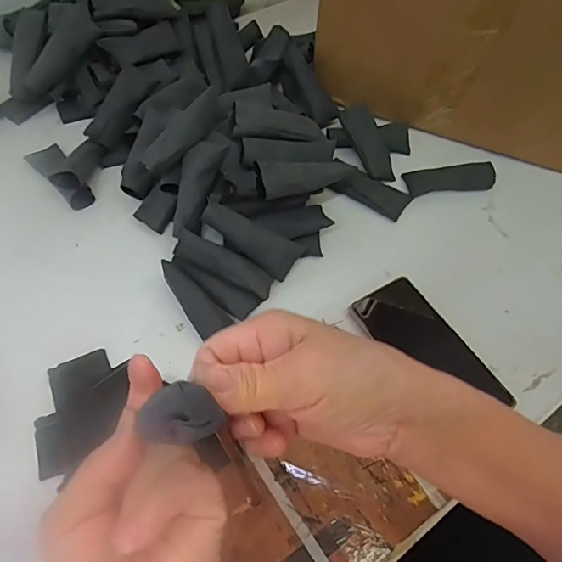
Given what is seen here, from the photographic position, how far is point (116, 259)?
1.684 feet

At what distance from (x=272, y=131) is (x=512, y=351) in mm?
334

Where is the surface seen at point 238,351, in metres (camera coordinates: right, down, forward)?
(-0.021, 0.034, 0.229)

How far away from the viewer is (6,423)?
0.414m

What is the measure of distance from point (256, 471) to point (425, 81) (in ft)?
1.525

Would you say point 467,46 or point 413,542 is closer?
point 413,542

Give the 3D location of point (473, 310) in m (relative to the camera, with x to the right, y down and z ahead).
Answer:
(0.198, 0.030, 0.495)

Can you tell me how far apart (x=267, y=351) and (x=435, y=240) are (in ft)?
1.219

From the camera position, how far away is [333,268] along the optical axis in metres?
0.516

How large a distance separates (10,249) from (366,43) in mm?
466

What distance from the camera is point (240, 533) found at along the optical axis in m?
0.368

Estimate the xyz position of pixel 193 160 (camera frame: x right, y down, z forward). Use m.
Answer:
(-0.090, -0.125, 0.490)

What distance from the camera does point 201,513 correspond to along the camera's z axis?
0.200 metres

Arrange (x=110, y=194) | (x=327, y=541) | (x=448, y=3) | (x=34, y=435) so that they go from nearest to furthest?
(x=327, y=541), (x=34, y=435), (x=448, y=3), (x=110, y=194)

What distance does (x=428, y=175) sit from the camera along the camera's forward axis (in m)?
0.590

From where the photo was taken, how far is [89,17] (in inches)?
21.97

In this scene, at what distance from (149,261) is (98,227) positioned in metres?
0.077

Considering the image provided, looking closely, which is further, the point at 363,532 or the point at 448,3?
the point at 448,3

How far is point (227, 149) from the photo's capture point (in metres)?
0.498

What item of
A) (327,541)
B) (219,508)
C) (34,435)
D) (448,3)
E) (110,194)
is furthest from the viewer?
(110,194)

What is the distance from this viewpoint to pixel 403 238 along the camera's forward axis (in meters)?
0.537

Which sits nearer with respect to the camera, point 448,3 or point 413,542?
point 413,542

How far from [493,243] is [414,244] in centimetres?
9.6
